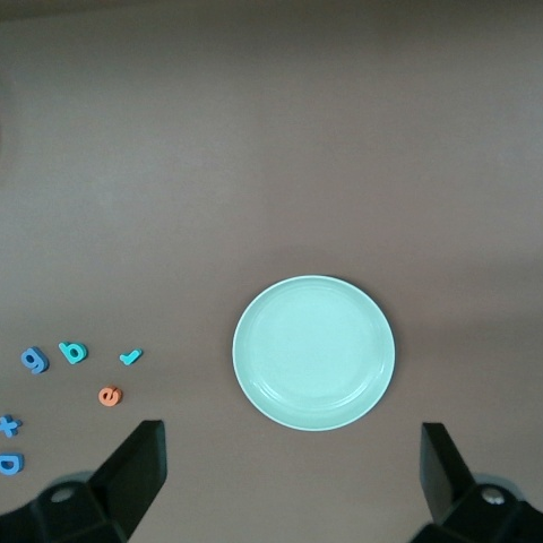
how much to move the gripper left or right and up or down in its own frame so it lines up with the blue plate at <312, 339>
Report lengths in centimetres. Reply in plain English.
Go 0.3 cm left and 7.0 cm down.
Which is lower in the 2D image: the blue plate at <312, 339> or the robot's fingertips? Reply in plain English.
In the 2D image, the robot's fingertips appear lower than the blue plate at <312, 339>.
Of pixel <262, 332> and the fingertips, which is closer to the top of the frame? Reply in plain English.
Pixel <262, 332> is closer to the top edge than the fingertips.
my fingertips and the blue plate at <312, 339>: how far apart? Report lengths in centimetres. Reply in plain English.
It measures 39.2 cm.
